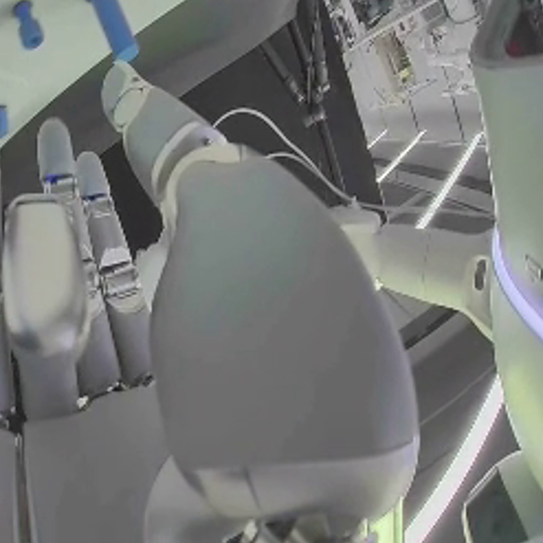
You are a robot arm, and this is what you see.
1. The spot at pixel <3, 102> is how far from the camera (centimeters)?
about 14.3 centimeters
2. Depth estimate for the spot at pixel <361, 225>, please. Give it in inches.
about 19.6 inches
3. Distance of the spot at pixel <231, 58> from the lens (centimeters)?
about 56.1 centimeters
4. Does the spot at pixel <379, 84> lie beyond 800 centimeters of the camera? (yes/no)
no
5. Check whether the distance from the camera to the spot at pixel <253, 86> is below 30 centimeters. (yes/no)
no
